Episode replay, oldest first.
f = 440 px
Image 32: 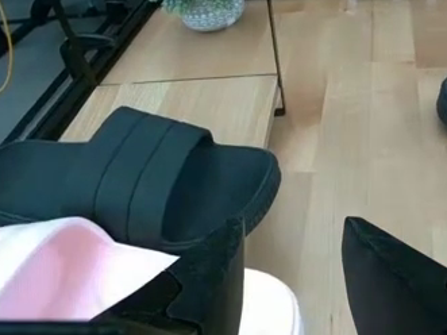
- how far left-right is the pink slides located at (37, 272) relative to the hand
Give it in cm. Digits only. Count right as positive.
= -12.9
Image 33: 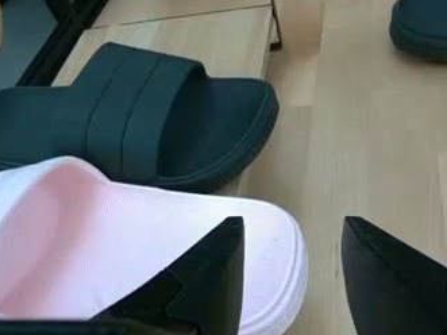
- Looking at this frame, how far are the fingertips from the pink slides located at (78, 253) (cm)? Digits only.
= 17.1
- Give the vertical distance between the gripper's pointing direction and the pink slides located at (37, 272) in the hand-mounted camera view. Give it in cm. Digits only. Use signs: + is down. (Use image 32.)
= 8.1
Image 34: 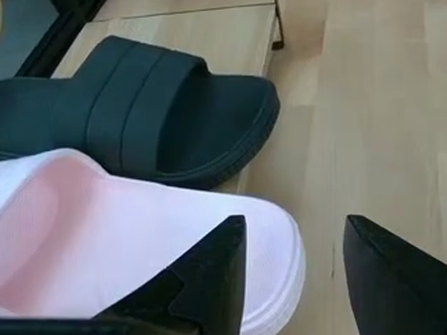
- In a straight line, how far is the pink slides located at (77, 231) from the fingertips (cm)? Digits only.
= 17.5
